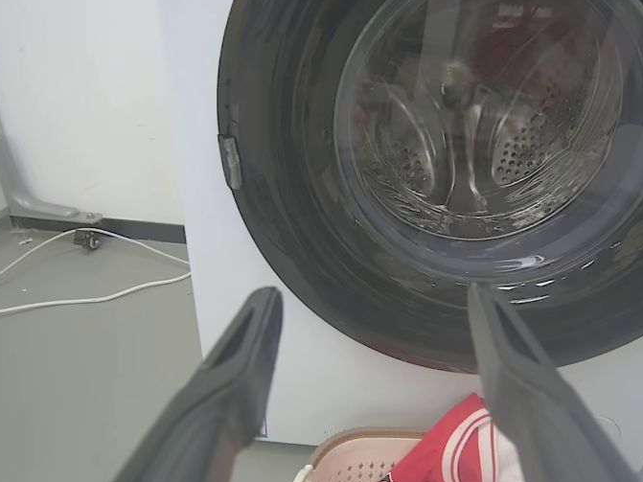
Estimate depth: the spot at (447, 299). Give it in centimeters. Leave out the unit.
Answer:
47.3
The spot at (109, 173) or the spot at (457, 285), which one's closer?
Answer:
spot at (457, 285)
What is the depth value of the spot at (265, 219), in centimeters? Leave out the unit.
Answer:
45.9
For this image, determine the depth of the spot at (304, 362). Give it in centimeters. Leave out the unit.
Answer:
57.9
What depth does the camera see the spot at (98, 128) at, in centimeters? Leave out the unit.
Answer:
114.0
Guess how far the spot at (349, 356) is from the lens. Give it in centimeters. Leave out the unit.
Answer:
56.2
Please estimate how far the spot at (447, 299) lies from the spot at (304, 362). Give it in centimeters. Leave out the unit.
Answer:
20.5
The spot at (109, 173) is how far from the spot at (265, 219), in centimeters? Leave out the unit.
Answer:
86.3
